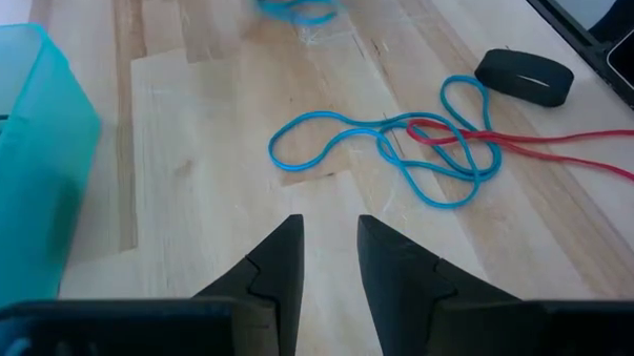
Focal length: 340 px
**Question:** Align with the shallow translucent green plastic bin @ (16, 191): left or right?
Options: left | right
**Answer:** left

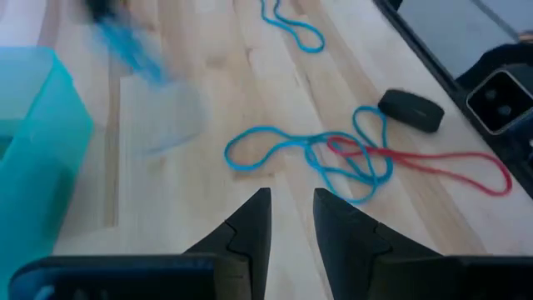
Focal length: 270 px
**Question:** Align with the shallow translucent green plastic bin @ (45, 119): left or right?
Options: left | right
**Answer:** left

